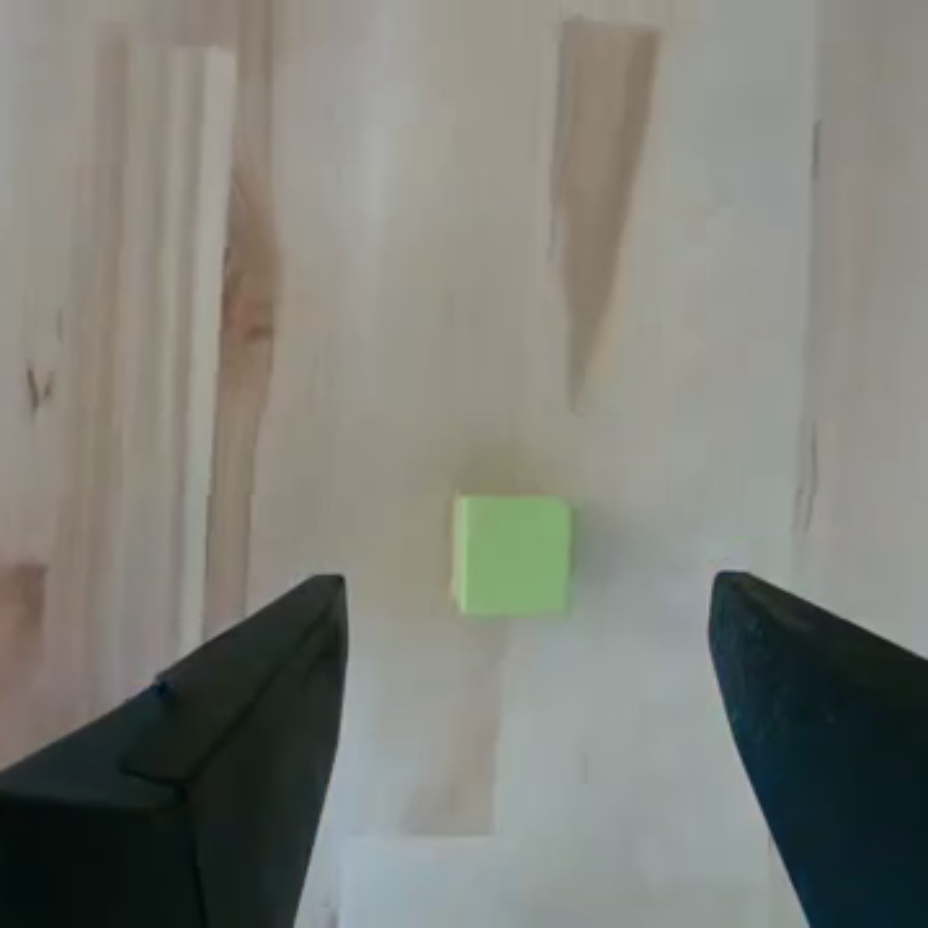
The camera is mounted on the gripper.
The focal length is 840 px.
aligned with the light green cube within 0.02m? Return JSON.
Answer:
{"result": false}
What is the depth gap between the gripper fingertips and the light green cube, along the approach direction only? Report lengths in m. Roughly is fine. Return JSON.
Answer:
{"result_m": 0.13}
